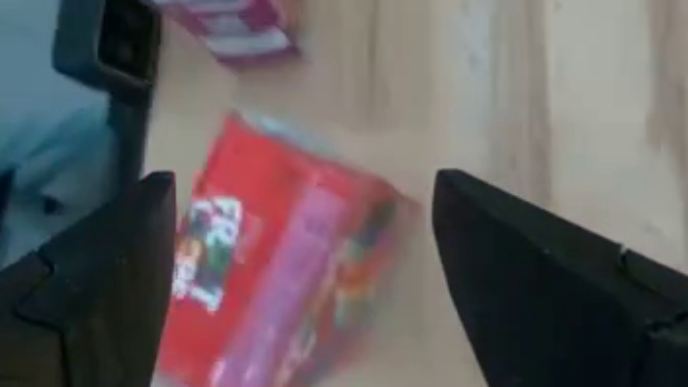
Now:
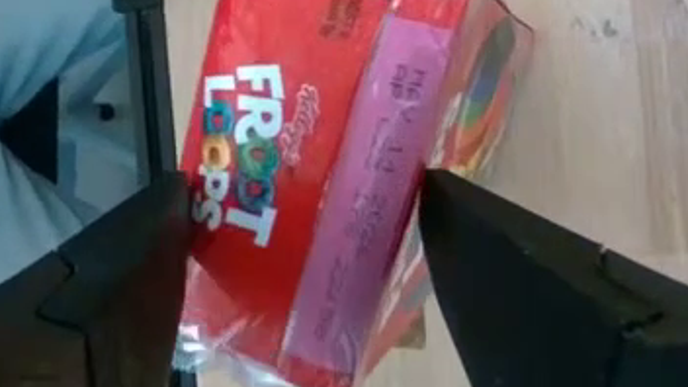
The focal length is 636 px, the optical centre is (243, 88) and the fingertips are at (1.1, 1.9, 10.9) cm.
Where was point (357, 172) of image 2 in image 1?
[279, 277]
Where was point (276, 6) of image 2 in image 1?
[245, 164]
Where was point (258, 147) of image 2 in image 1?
[220, 250]
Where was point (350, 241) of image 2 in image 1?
[268, 320]
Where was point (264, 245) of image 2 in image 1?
[212, 313]
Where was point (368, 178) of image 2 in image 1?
[285, 282]
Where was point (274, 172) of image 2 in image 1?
[227, 267]
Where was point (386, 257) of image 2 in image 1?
[289, 337]
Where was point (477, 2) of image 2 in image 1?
[369, 187]
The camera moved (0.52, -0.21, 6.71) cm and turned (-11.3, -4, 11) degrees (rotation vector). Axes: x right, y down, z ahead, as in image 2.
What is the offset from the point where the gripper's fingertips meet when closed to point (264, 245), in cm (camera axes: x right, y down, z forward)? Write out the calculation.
In image 1: (212, 313)
Lens distortion: small
With the camera's turn undone = (212, 313) rotated by (11.3, 4, -11) degrees = (287, 178)
Shift in y = 178 - 245 = -67 px
Pixels from centre = 178 - 88 = 90 px
Depth = (focal length * move down - pixels from centre * move ahead) / shift = (636 * (-0.21) - 90 * 6.71) / (-67) = (-133.56 - 603.9) / (-67) = -737.46 / (-67) = 11.0 cm
Right of the camera = (x - centre x) * depth / focal length = (264 - 243) * 11.0 / 636 = 0.4 cm
Down from the camera = (y - centre y) * depth / focal length = (245 - 88) * 11.0 / 636 = 2.7 cm
Offset = (right, down, depth) - fingertips = (0.4, 2.7, 11.0) - (1.1, 1.9, 10.9) = (-0.7, 0.8, 0.1) cm
Would the fingertips close on that exact spot? yes
